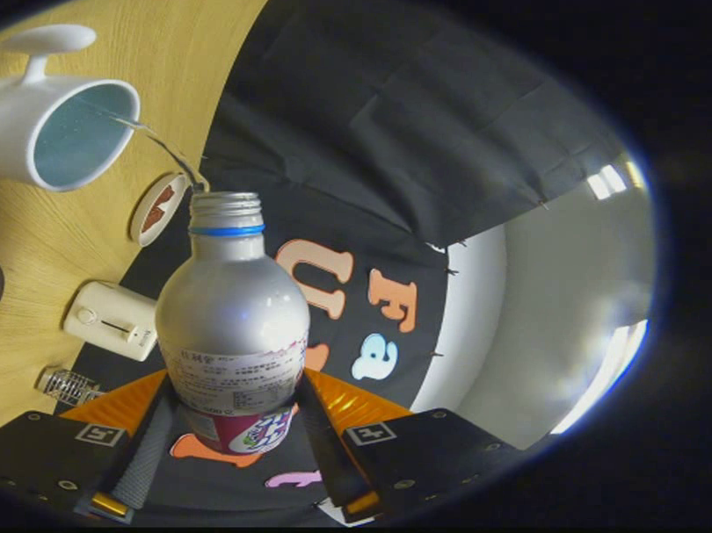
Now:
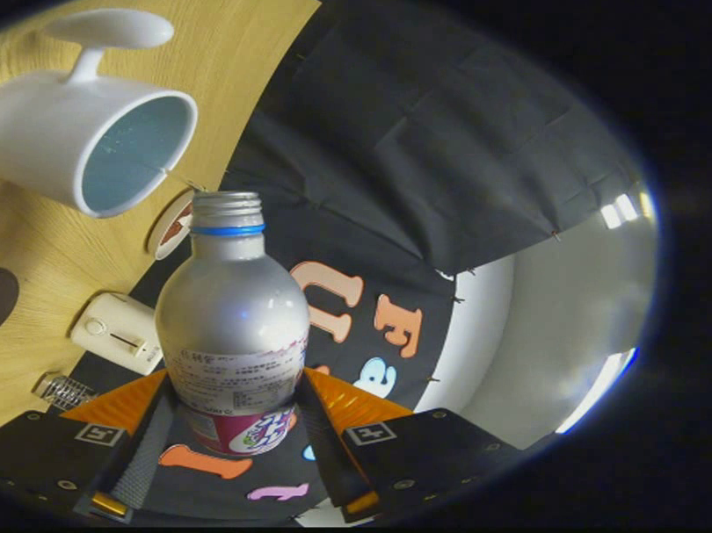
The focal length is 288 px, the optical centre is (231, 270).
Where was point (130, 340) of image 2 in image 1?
[121, 325]
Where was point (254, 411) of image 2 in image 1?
moved
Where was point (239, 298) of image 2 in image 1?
moved
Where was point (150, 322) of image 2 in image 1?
[139, 308]
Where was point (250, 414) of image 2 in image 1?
moved
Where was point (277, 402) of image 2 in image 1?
on the gripper
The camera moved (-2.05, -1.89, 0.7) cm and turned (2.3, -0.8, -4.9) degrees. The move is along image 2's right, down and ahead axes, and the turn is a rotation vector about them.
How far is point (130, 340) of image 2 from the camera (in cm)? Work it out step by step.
In image 1: (121, 325)
Lens distortion: too large to triangulate
Depth ≈ 41.6 cm
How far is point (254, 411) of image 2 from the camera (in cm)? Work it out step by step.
In image 1: it moved, so can't triangulate
Depth ≈ 10.7 cm
